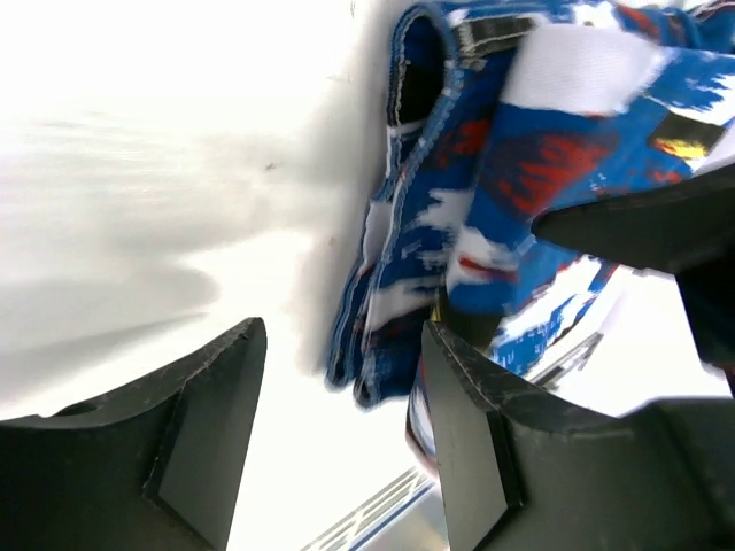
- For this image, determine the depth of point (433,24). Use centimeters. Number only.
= 13.7
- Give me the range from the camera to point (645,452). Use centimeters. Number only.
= 3.8
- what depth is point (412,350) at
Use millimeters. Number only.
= 223
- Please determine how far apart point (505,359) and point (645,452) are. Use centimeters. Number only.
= 23.7
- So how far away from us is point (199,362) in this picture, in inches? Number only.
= 4.1
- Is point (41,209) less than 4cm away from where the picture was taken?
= no
